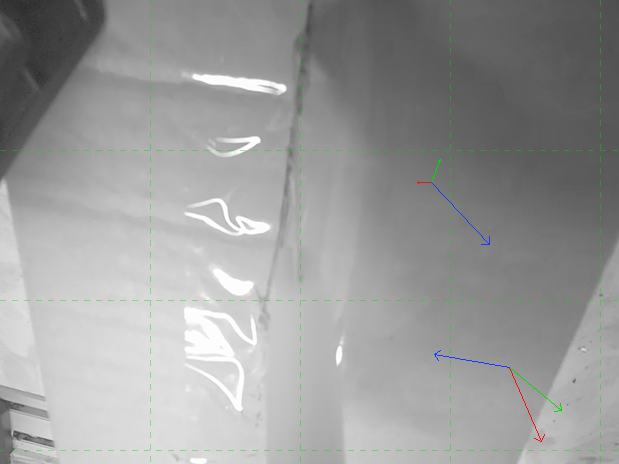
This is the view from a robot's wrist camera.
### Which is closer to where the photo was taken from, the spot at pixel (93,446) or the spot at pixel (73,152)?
The nearer one is the spot at pixel (73,152).

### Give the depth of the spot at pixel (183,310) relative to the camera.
It's about 0.100 m away.

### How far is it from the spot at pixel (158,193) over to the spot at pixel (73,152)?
Looks like 0.021 m.

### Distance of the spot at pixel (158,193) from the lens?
I'd estimate 0.093 m.

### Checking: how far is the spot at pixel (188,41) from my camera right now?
Roughly 0.085 m from the viewpoint.

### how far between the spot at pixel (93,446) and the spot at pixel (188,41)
That's roughly 0.106 m.

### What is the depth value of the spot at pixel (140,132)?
Roughly 0.091 m.

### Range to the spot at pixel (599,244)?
Somewhere near 0.087 m.

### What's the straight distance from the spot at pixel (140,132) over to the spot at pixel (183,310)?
It's about 0.037 m.

